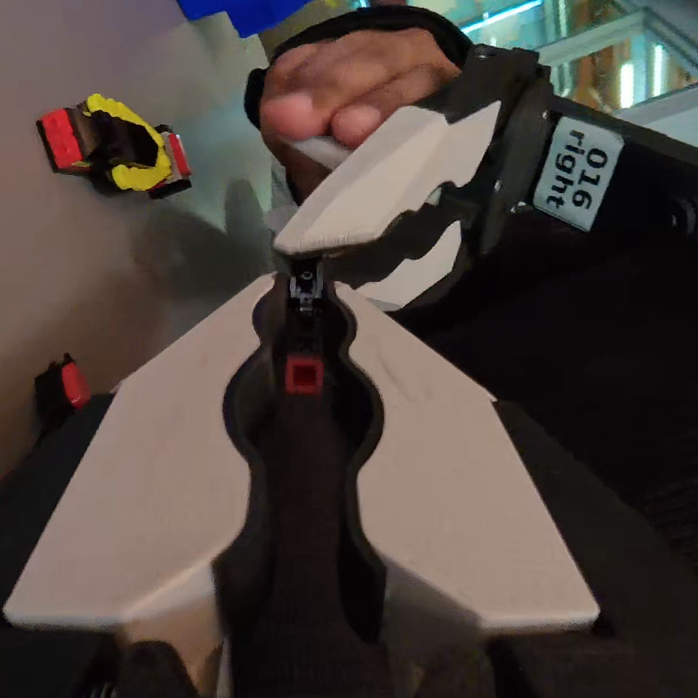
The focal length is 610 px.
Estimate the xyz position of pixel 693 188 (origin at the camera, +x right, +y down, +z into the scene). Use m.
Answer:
(0.121, -0.057, 0.220)

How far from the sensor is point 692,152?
224mm

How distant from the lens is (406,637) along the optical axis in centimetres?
7.3

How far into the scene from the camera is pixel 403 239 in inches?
7.97

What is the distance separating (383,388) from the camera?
9.8 centimetres

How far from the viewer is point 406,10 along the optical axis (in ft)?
0.831

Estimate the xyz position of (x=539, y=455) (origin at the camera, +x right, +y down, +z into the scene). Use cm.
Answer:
(2.6, 1.5, 8.7)

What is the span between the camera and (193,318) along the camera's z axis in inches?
10.05

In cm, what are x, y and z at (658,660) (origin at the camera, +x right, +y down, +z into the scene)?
(3.1, 3.1, 6.3)

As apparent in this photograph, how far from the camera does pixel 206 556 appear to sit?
69 millimetres

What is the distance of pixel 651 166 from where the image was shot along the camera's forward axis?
0.228 meters

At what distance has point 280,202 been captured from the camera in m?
0.470
